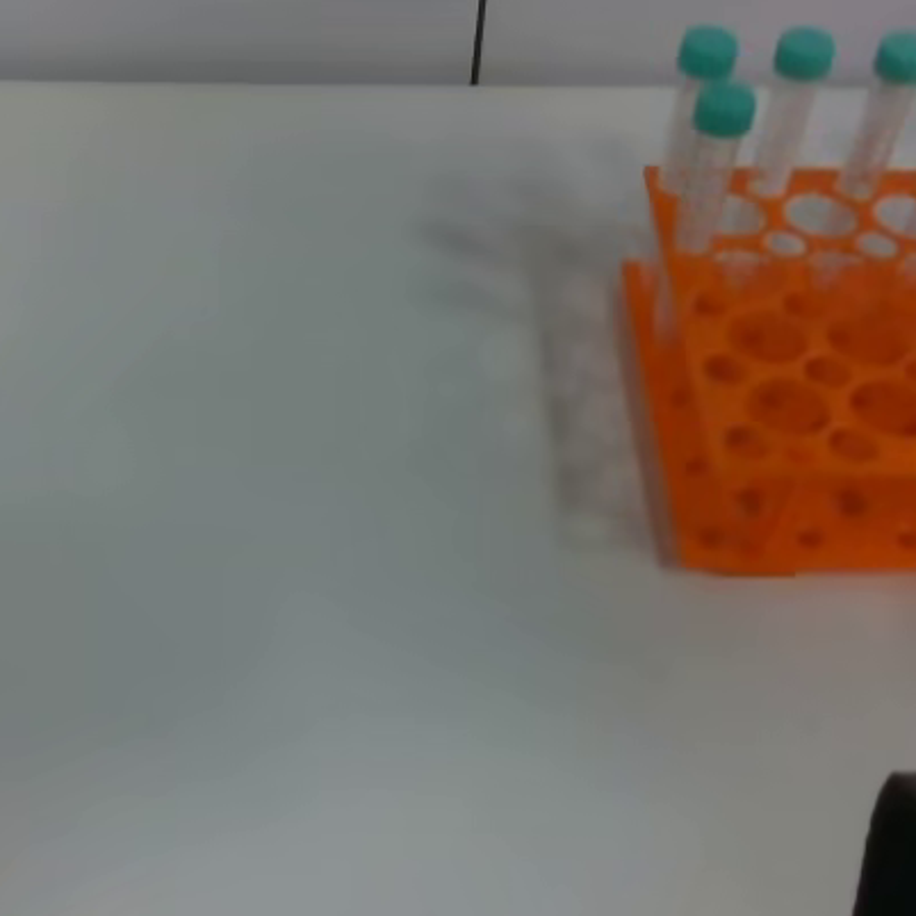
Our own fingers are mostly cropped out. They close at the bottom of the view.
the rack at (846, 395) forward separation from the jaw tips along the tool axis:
35.6 cm
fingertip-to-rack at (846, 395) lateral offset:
17.5 cm to the right
